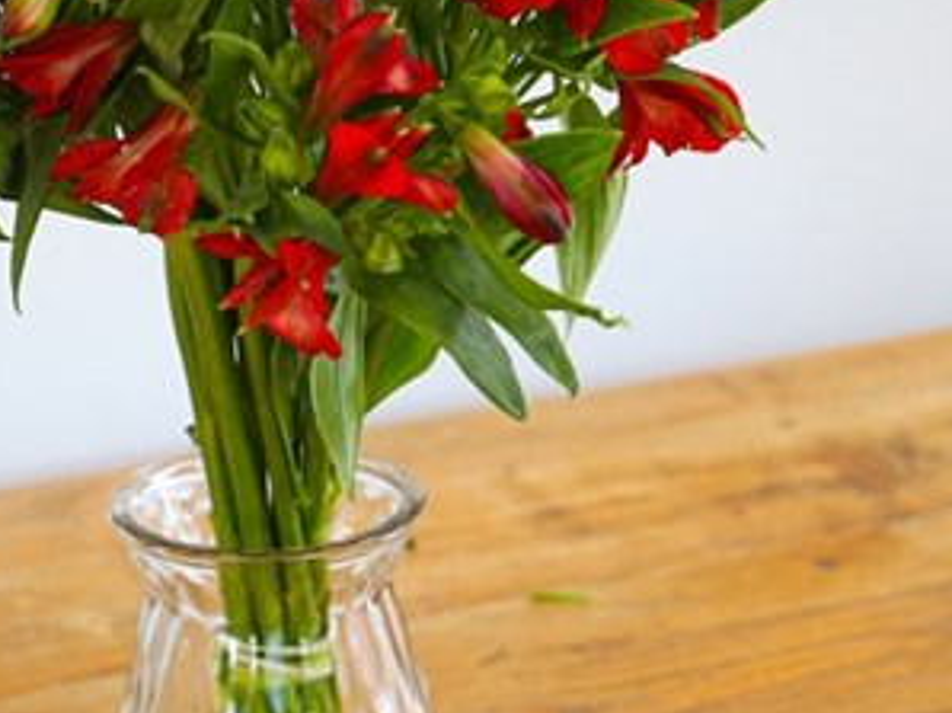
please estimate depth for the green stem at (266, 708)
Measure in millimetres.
about 1348 mm
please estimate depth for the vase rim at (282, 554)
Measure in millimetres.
about 1322 mm
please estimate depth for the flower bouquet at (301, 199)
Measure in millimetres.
about 1208 mm
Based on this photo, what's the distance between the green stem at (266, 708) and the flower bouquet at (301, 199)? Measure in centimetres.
about 20.9 cm
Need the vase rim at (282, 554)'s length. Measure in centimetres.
about 9.7 cm
